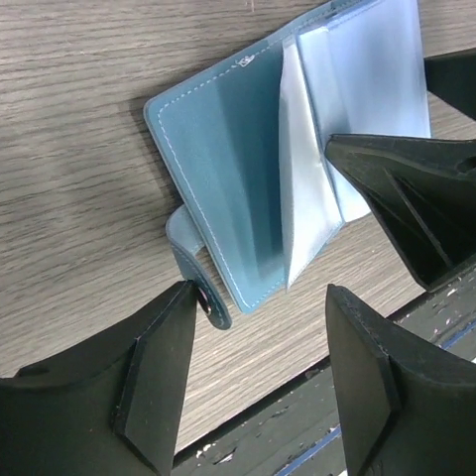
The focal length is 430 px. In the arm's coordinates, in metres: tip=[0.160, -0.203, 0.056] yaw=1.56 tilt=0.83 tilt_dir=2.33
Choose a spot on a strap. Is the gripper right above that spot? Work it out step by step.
Strap: pixel (183, 233)
Where the gripper would land: (197, 257)
Error right in the picture: about -0.005 m
Error up in the picture: about 0.012 m
Picture right, in the arm's axes = (cos(yaw), sin(yaw)) = (cos(1.56), sin(1.56)) = (0.011, 1.000)
Picture up, in the arm's axes = (-sin(yaw), cos(yaw)) = (-1.000, 0.011)
Move = error right * picture right + error up * picture up = -0.005 * (0.011, 1.000) + 0.012 * (-1.000, 0.011) = (-0.012, -0.005) m
Target = tip + move = (0.160, -0.203) + (-0.012, -0.005) = (0.148, -0.208) m
Distance to move = sqrt((-0.012)^2 + (-0.005)^2) = 0.013 m
Lined up (within 0.02 m)? 0.013 < 0.02, so yes
